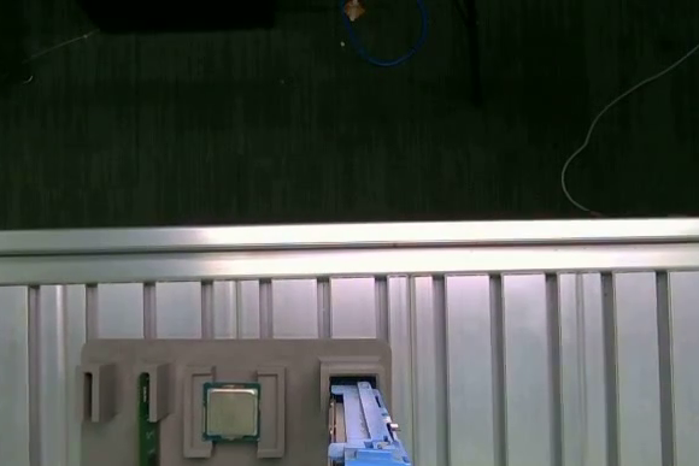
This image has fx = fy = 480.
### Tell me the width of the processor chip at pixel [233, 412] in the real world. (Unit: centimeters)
Just about 3.5 cm.

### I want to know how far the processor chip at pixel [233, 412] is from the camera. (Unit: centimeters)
It's 30.4 cm away.

